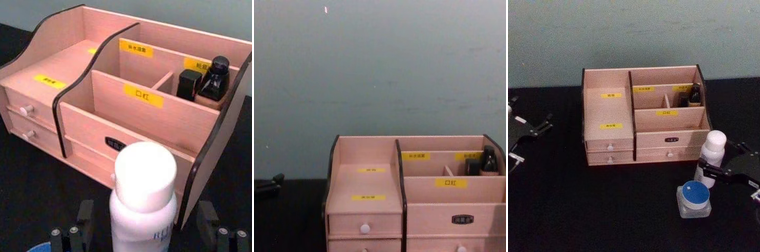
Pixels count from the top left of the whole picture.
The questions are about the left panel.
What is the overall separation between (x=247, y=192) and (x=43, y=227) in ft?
0.76

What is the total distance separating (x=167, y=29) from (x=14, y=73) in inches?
8.44

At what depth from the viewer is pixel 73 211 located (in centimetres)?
28.5

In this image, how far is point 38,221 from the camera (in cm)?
27.5

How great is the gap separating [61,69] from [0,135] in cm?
13.2

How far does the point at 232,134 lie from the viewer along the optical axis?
0.38 metres

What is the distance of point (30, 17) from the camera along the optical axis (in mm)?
682

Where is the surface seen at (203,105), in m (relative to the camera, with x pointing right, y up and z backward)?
(0.080, 0.021, -0.267)

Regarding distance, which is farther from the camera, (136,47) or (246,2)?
(246,2)

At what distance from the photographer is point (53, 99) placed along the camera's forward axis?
0.29 meters

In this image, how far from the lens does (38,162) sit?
1.116 ft

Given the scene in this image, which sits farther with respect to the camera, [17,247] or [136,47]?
[136,47]

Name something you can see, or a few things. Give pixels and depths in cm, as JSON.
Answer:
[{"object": "pinkish box", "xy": [77, 139], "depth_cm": 30.5}, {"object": "bottle", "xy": [142, 212], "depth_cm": 15.0}]

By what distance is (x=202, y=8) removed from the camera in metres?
0.43

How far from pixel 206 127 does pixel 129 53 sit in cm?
14.8

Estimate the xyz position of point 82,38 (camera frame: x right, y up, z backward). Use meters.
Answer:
(-0.073, 0.147, -0.438)

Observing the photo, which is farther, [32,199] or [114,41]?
[114,41]

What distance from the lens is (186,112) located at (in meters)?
0.26
